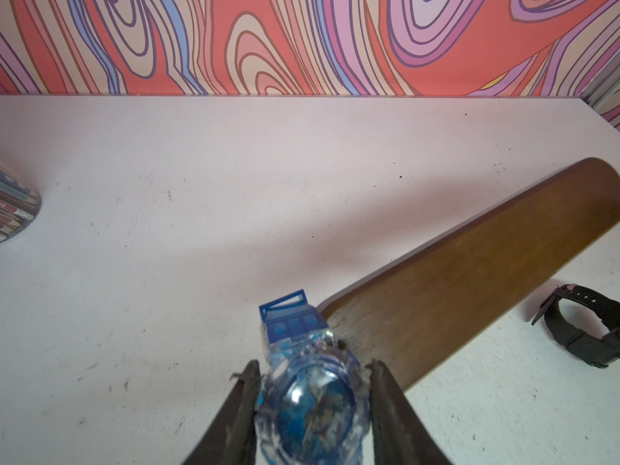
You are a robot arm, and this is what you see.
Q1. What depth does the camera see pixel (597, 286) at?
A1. The camera is 31 cm from pixel (597, 286).

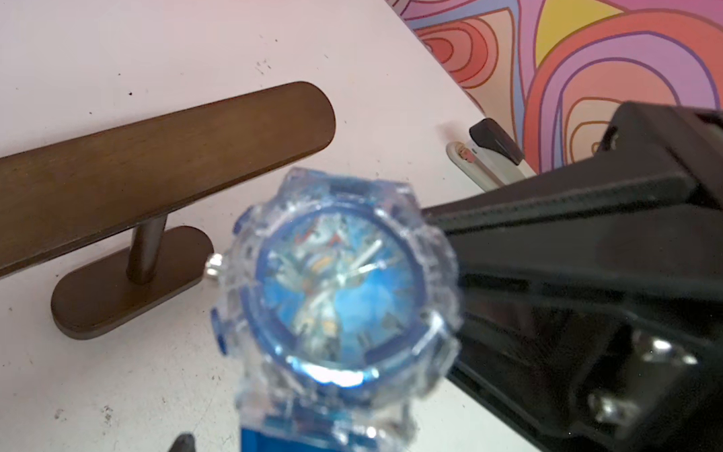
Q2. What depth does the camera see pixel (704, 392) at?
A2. The camera is 10 cm from pixel (704, 392).

